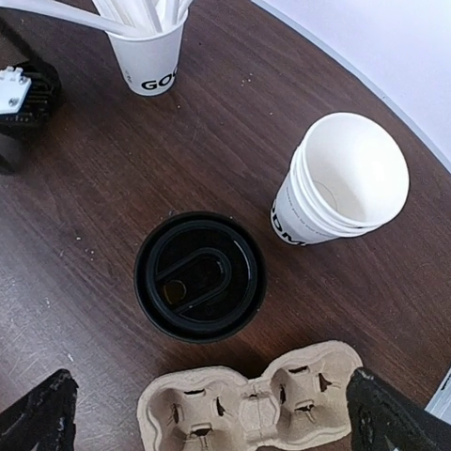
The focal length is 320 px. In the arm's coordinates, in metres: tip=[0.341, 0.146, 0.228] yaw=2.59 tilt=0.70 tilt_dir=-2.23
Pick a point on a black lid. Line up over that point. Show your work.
Black lid: pixel (199, 272)
Where the gripper would land: (193, 340)
Gap right in the image ≈ 0.002 m
Gap up in the image ≈ 0.053 m
Image right, in the arm's axes = (cos(yaw), sin(yaw)) = (cos(2.59), sin(2.59)) = (-0.852, 0.524)
Image up, in the arm's axes = (-sin(yaw), cos(yaw)) = (-0.524, -0.852)
Move = gap right * image right + gap up * image up = 0.002 * (-0.852, 0.524) + 0.053 * (-0.524, -0.852) = (-0.029, -0.044) m
Goal = tip + move = (0.341, 0.146) + (-0.029, -0.044) = (0.312, 0.102) m
Length of the move = sqrt((-0.029)^2 + (-0.044)^2) = 0.053 m
Lined up already (within 0.02 m)? 0.053 >= 0.02, so no
